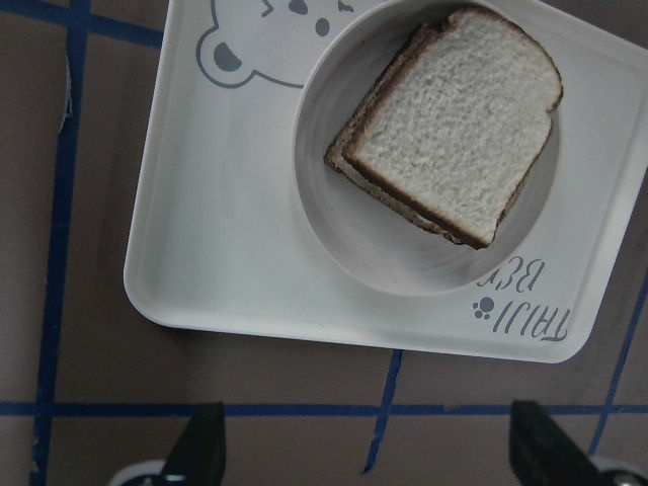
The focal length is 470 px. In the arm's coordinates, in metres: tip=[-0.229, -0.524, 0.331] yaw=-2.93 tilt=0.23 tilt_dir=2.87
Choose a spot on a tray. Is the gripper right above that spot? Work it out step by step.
Tray: at (203, 253)
Where the gripper would land: (296, 275)
Error right in the picture ≈ -0.062 m
Error up in the picture ≈ 0.021 m
Picture right, in the arm's axes = (cos(yaw), sin(yaw)) = (cos(-2.93), sin(-2.93)) = (-0.978, -0.210)
Picture up, in the arm's axes = (-sin(yaw), cos(yaw)) = (0.210, -0.978)
Move = error right · picture right + error up · picture up = -0.062 · (-0.978, -0.210) + 0.021 · (0.210, -0.978) = (0.065, -0.008) m
New position = tip + move = (-0.229, -0.524) + (0.065, -0.008) = (-0.164, -0.532) m
Distance to move = √(0.065² + (-0.008)²) = 0.065 m
Lined up (within 0.02 m)? 0.065 ≥ 0.02, so no
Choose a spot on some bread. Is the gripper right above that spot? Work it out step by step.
Bread: at (456, 122)
Where the gripper would land: (296, 275)
Error right in the picture ≈ 0.095 m
Error up in the picture ≈ 0.100 m
Picture right, in the arm's axes = (cos(yaw), sin(yaw)) = (cos(-2.93), sin(-2.93)) = (-0.978, -0.210)
Picture up, in the arm's axes = (-sin(yaw), cos(yaw)) = (0.210, -0.978)
Move = error right · picture right + error up · picture up = 0.095 · (-0.978, -0.210) + 0.100 · (0.210, -0.978) = (-0.072, -0.118) m
New position = tip + move = (-0.229, -0.524) + (-0.072, -0.118) = (-0.301, -0.642) m
Distance to move = √((-0.072)² + (-0.118)²) = 0.138 m
Lined up (within 0.02 m)? 0.138 ≥ 0.02, so no
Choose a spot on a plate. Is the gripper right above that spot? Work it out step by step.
Plate: at (323, 193)
Where the gripper would land: (296, 275)
Error right in the picture ≈ 0.019 m
Error up in the picture ≈ 0.056 m
Picture right, in the arm's axes = (cos(yaw), sin(yaw)) = (cos(-2.93), sin(-2.93)) = (-0.978, -0.210)
Picture up, in the arm's axes = (-sin(yaw), cos(yaw)) = (0.210, -0.978)
Move = error right · picture right + error up · picture up = 0.019 · (-0.978, -0.210) + 0.056 · (0.210, -0.978) = (-0.007, -0.059) m
New position = tip + move = (-0.229, -0.524) + (-0.007, -0.059) = (-0.236, -0.583) m
Distance to move = √((-0.007)² + (-0.059)²) = 0.059 m
Lined up (within 0.02 m)? 0.059 ≥ 0.02, so no
